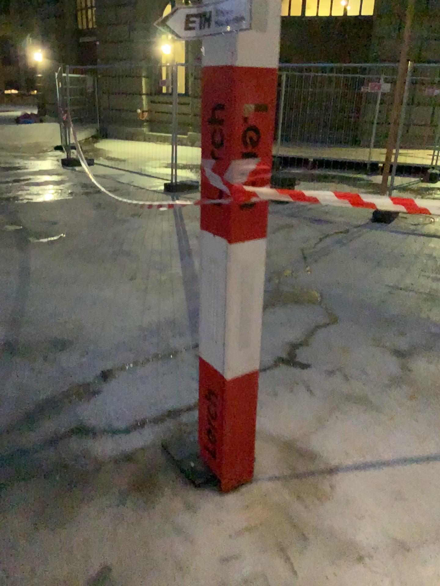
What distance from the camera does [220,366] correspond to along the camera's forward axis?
1.68 metres

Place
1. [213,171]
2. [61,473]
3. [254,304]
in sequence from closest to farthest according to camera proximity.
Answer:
1. [213,171]
2. [254,304]
3. [61,473]

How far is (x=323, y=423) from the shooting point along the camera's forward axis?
239 cm

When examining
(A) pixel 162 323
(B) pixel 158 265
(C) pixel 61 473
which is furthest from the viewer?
(B) pixel 158 265

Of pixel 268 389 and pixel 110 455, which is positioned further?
pixel 268 389

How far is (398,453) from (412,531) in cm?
44

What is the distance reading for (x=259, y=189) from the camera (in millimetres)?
1486

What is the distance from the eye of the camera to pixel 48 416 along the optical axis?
7.60 ft

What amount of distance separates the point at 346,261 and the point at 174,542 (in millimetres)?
3773

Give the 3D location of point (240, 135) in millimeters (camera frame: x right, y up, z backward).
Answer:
(62, 435, -1397)

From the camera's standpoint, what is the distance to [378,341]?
10.8 feet

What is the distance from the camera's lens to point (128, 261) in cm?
470

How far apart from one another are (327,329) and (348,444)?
1.24m

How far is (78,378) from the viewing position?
265 centimetres

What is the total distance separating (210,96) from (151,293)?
2647mm

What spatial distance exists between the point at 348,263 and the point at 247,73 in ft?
12.4

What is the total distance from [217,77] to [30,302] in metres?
2.72

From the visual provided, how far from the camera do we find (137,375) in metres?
2.72

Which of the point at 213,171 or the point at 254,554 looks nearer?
the point at 213,171

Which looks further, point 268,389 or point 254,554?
point 268,389

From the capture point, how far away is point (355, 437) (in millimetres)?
2297

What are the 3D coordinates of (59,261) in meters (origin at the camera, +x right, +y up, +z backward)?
(-1.48, 0.24, -4.53)

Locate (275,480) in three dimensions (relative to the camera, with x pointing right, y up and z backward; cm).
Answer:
(23, -80, -200)
